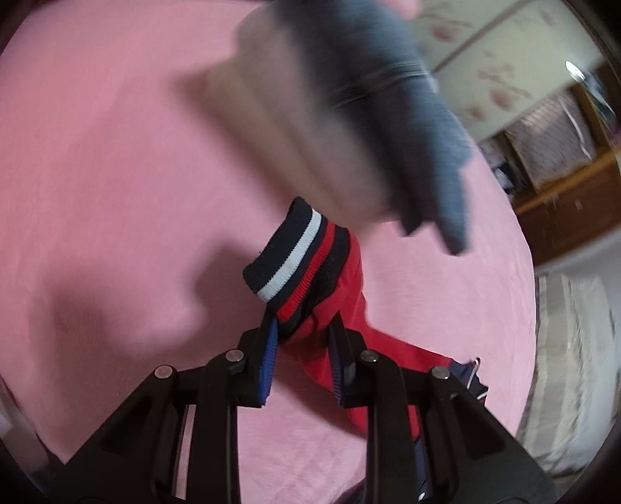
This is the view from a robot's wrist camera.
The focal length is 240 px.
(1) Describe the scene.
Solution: A black two-fingered gripper holds a red piece of clothing with a black, white and red striped end above a pink surface. Behind it is a stack of folded fabric, including blue denim and lighter cloth. Wooden shelving and some pale fabric are visible at the right.
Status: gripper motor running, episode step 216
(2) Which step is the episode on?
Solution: Step 216
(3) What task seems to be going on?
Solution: The gripper seems to be handling or folding clothes.
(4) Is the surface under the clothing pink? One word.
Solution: Yes
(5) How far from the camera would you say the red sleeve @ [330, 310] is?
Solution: 11.2 cm
